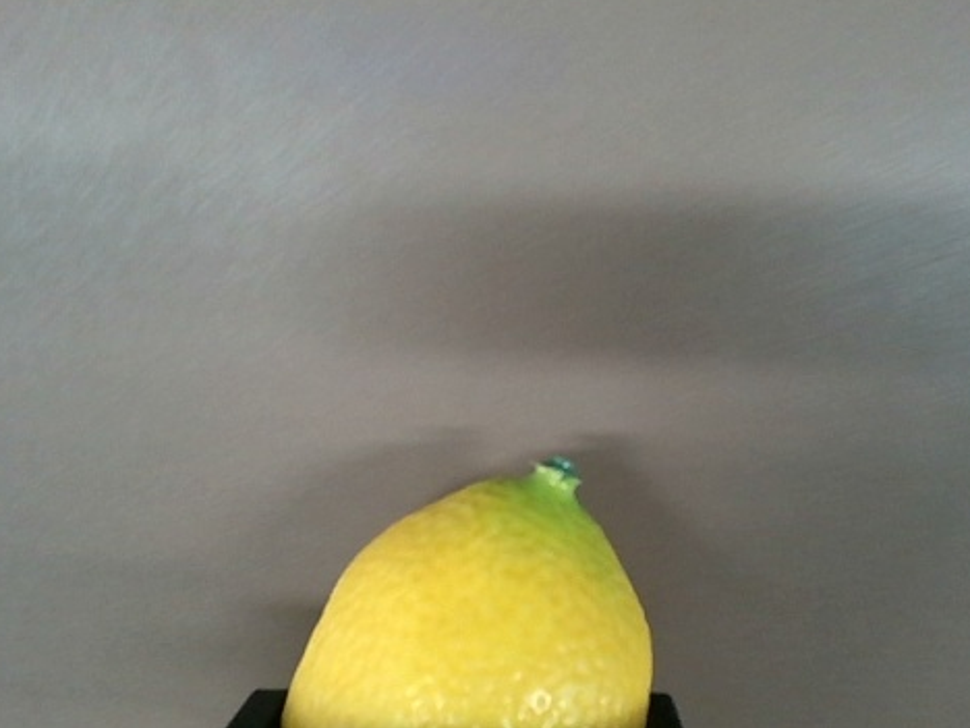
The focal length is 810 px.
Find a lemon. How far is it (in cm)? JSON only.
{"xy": [465, 716], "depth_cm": 12.5}
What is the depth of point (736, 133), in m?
0.16
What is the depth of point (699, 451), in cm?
17.3
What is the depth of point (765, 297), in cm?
16.5
